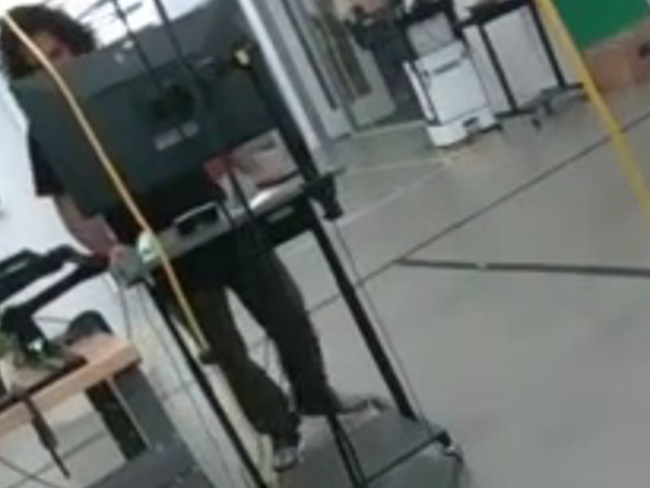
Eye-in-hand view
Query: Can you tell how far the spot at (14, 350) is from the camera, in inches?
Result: 110.1
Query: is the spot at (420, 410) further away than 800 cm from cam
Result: nope
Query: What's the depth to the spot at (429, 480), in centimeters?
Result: 9.8
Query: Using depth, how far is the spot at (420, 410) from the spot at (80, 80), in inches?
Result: 61.6
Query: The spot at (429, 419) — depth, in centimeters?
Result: 341.3
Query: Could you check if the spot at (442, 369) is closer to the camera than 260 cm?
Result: nope
